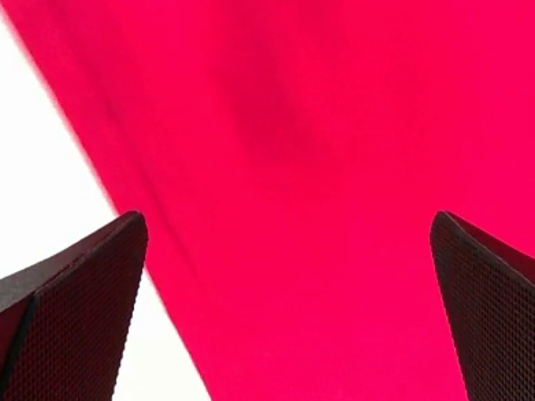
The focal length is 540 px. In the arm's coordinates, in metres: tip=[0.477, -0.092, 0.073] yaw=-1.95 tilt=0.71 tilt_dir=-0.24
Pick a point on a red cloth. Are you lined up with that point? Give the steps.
Red cloth: pixel (408, 106)
Going straight down, the gripper lands at: (306, 183)
Offset right in the image ≈ 0.038 m
Offset up in the image ≈ 0.030 m
Image right, in the arm's axes = (cos(yaw), sin(yaw)) = (cos(-1.95), sin(-1.95)) = (-0.370, -0.929)
Image up, in the arm's axes = (-sin(yaw), cos(yaw)) = (0.929, -0.370)
Move = offset right × image right + offset up × image up = 0.038 × (-0.370, -0.929) + 0.030 × (0.929, -0.370) = (0.014, -0.046) m
Target = tip + move = (0.477, -0.092) + (0.014, -0.046) = (0.491, -0.138) m
Distance to move = √(0.014² + (-0.046)²) = 0.048 m
Lined up (within 0.02 m)? 0.048 ≥ 0.02, so no
